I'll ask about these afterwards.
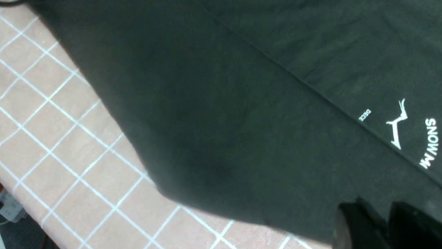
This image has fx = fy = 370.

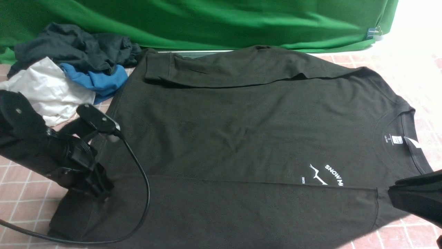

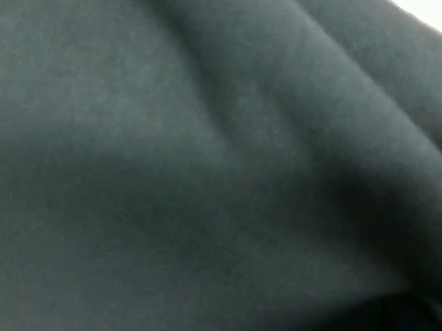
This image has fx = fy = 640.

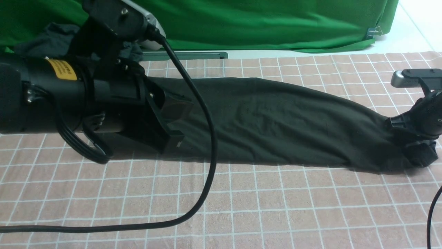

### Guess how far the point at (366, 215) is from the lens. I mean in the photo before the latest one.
About 118mm.

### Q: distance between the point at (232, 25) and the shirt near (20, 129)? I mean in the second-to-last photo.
About 45mm.

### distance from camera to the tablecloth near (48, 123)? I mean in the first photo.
About 404mm.

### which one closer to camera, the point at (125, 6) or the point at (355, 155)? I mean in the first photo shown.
The point at (355, 155).

